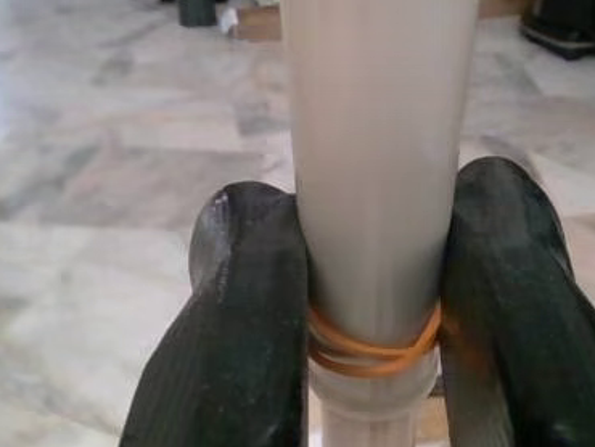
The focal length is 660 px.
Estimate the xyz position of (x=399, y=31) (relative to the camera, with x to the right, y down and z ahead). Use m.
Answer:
(0.010, -0.019, 0.063)

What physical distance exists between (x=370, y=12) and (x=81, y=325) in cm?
112.2

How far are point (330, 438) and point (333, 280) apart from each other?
4.3cm

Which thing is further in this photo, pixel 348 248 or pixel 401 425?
pixel 401 425

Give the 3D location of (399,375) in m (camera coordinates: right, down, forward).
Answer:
(0.015, 0.022, 0.098)

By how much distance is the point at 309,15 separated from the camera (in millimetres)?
65

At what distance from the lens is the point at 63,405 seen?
39.10 inches

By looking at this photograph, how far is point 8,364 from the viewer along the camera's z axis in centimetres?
105.3

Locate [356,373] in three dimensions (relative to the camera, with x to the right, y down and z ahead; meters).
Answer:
(0.008, 0.021, 0.095)

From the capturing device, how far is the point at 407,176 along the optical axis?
0.074 metres

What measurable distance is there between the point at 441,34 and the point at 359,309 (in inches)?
1.51

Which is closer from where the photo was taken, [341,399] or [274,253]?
[274,253]

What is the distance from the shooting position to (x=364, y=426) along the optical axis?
0.109 metres

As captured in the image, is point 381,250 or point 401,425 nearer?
point 381,250

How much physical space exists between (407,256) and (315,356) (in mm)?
22

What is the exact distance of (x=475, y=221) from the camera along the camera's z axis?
0.089 m

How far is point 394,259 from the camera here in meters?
0.082

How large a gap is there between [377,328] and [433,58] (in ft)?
0.127

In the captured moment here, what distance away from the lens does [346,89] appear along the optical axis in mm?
68

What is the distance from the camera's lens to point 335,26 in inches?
2.54
